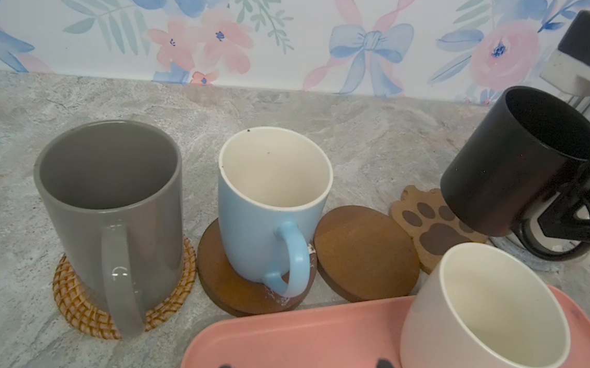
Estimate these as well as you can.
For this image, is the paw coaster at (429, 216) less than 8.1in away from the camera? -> no
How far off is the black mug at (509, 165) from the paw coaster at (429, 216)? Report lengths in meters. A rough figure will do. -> 0.14m
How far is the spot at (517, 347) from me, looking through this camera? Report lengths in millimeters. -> 241mm
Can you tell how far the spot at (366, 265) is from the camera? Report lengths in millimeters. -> 337mm
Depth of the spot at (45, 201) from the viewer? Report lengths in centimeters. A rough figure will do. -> 19cm
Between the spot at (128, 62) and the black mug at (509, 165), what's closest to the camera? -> the black mug at (509, 165)
